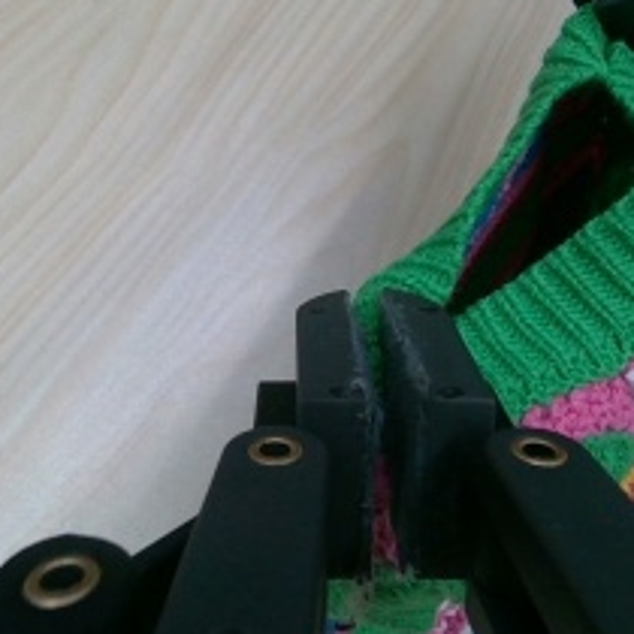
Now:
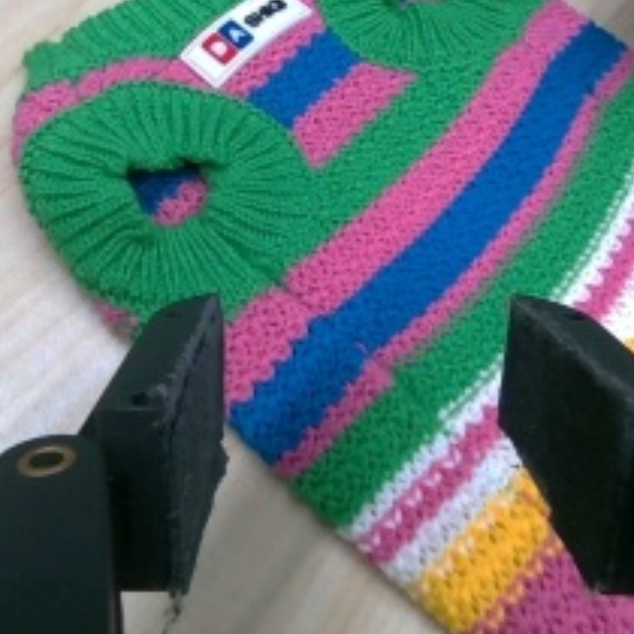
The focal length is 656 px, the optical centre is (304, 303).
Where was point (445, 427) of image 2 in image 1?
hidden
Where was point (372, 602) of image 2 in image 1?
hidden
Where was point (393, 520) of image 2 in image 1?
hidden
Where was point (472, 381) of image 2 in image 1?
hidden
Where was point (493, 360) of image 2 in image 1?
hidden
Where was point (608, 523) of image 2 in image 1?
on the gripper
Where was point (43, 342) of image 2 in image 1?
out of view
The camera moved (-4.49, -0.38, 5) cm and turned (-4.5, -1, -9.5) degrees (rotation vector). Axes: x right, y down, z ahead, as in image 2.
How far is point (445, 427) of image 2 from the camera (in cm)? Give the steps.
Same point in image 1: hidden, so can't triangulate
Estimated depth ≈ 14.1 cm
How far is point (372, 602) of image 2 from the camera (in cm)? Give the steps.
Same point in image 1: hidden, so can't triangulate
Estimated depth ≈ 13.1 cm
